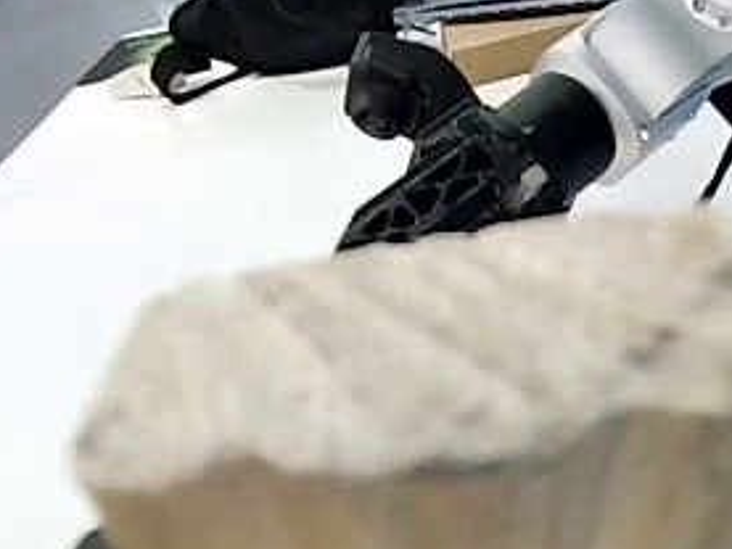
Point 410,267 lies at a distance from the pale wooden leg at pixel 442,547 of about 2.3cm.
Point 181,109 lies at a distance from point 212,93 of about 4.6cm.
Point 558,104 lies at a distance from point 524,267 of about 30.6cm.
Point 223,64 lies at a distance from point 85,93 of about 18.2cm.
